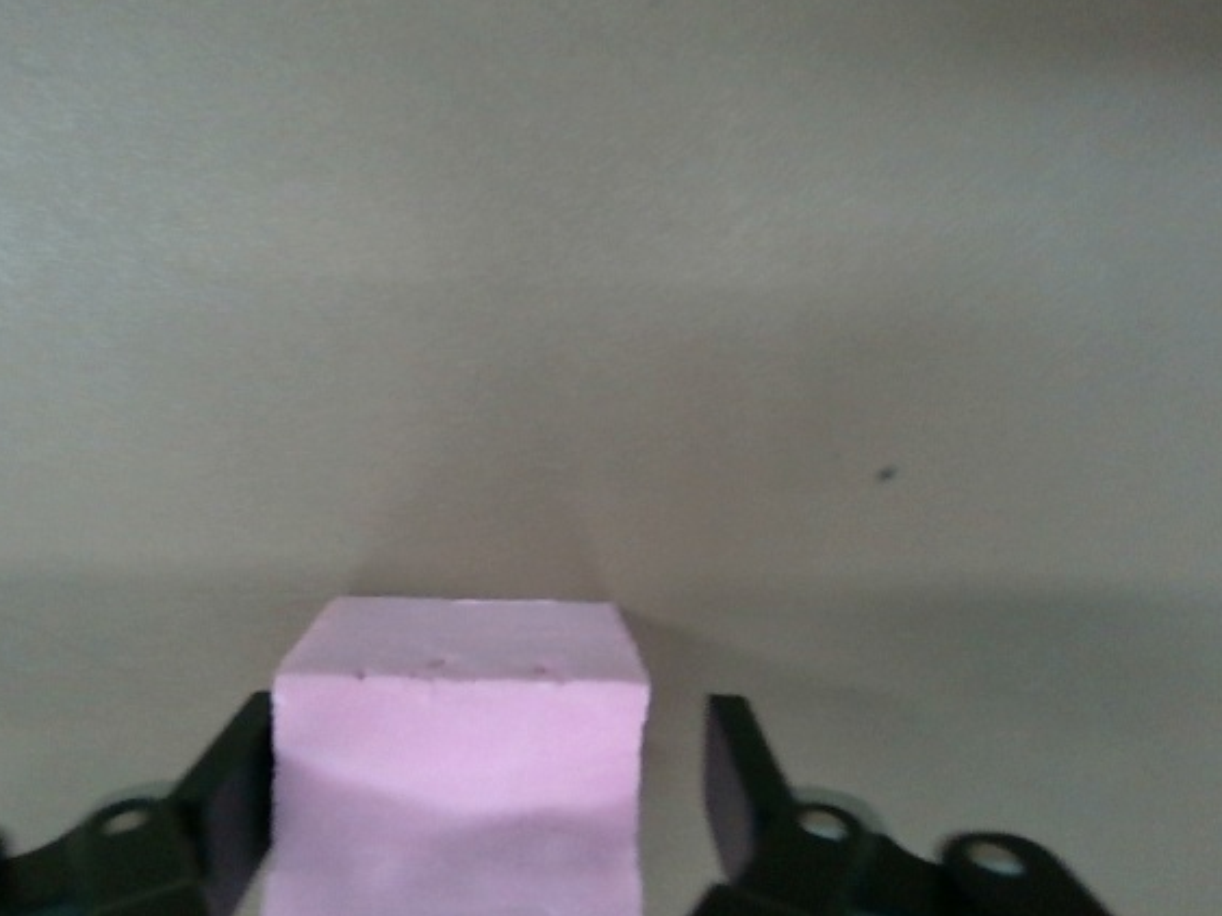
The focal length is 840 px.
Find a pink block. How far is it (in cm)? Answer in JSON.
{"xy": [461, 736], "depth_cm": 13.6}
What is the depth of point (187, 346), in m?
0.187
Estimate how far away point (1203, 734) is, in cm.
19.8
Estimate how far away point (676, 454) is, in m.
0.192
